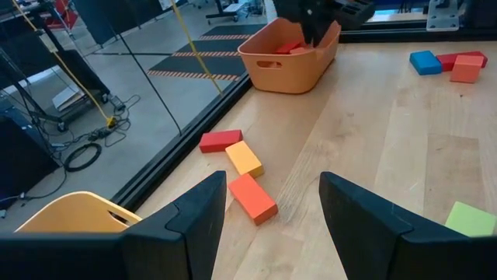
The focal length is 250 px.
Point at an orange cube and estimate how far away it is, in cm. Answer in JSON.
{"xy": [468, 64], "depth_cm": 35.4}
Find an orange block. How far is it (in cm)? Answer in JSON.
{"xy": [259, 205], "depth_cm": 26.5}
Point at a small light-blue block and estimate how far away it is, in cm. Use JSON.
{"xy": [427, 64], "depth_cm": 40.0}
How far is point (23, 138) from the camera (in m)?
1.730
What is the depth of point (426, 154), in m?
0.287
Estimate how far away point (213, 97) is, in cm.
225.2
